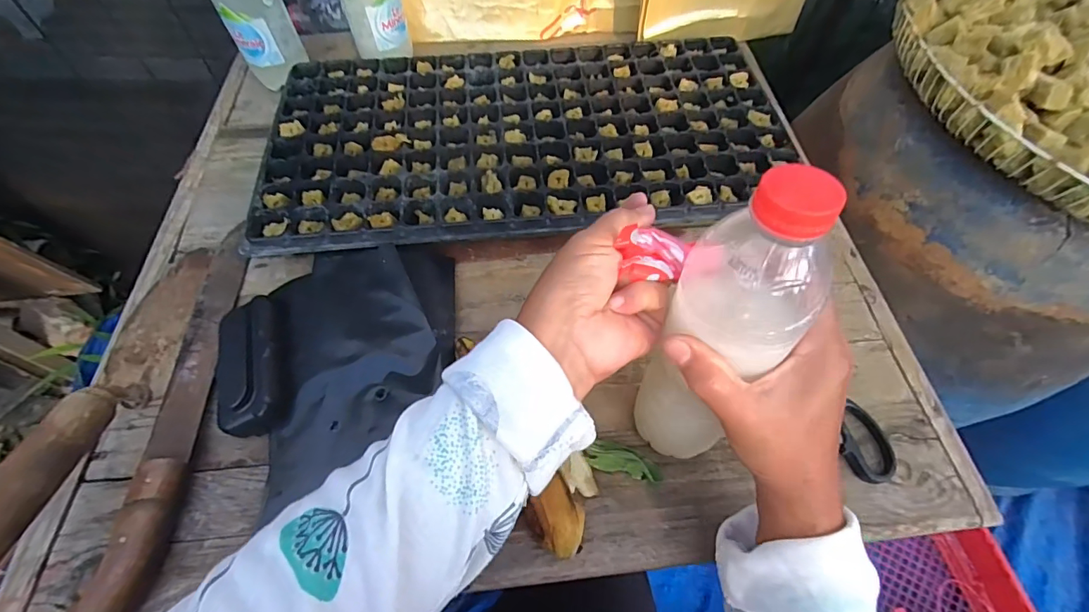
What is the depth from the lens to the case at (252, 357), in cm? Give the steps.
Edge pixels: (257, 295), (257, 436)
Real span across the line of sight ≈ 10.7 cm
Apparent span = 436 − 295 = 141 px
Focal length ≈ 470 px
Depth = focal length × real span / apparent span = 470 × 10.7 / 141 = 35.7 cm
